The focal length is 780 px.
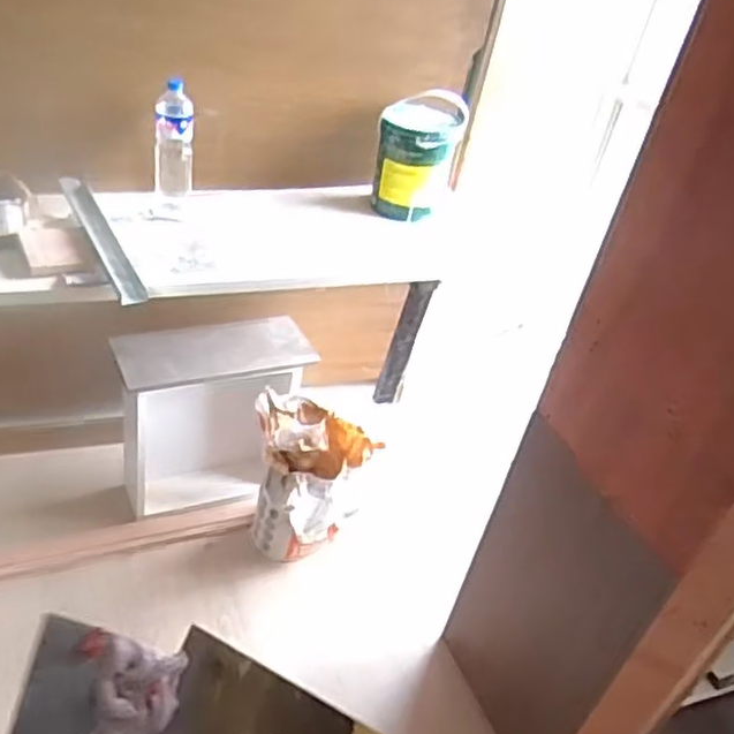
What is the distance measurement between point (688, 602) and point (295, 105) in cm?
134.1

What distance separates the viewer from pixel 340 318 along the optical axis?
237.2 centimetres

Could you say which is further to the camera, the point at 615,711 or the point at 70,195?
the point at 70,195

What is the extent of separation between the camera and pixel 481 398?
91.50 inches

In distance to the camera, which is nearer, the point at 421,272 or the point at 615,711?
the point at 615,711

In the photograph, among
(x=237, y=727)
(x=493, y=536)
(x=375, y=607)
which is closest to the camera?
(x=237, y=727)

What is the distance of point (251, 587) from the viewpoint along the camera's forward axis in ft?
6.101

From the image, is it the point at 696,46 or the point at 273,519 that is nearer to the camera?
the point at 696,46

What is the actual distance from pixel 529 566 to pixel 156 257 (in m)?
0.978

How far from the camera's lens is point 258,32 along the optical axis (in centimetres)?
172.4

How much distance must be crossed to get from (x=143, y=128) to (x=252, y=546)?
108.4cm

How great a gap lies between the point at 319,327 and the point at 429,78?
0.792 m

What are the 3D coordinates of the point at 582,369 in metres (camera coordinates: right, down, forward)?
(0.358, 0.006, 1.351)

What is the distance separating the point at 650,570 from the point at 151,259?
1.085 metres

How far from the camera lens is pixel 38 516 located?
77.34 inches

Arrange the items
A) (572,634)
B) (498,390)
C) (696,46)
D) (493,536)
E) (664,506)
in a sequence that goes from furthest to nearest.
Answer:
(498,390) > (493,536) > (572,634) > (664,506) > (696,46)

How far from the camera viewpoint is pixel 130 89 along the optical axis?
1.723 m

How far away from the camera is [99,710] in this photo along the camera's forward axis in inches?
11.26

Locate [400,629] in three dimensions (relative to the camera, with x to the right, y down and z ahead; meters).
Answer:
(0.080, 0.646, 1.894)

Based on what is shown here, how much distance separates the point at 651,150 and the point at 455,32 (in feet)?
2.822

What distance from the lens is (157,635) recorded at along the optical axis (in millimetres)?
1595

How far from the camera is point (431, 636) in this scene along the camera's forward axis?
1879 millimetres

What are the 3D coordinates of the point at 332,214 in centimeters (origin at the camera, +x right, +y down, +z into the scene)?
(-8.8, -36.8, 190.9)
